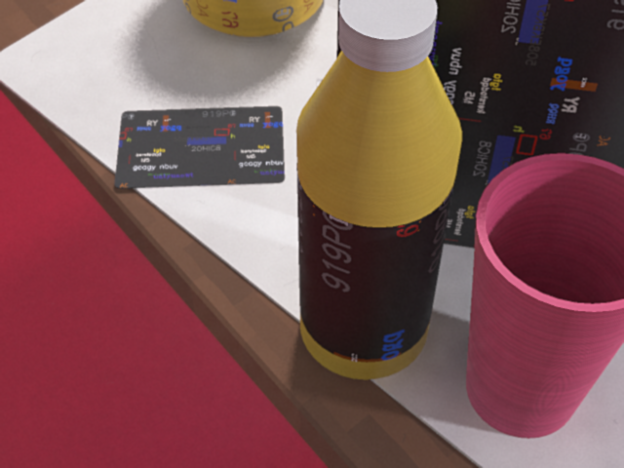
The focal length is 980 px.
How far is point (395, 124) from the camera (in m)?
0.32
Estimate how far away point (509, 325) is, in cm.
34.2
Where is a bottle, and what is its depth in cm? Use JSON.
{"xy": [374, 191], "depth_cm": 32.8}
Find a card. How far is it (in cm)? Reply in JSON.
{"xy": [200, 147], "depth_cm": 51.0}
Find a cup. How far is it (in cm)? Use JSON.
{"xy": [559, 257], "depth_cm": 39.2}
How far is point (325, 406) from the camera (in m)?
0.42
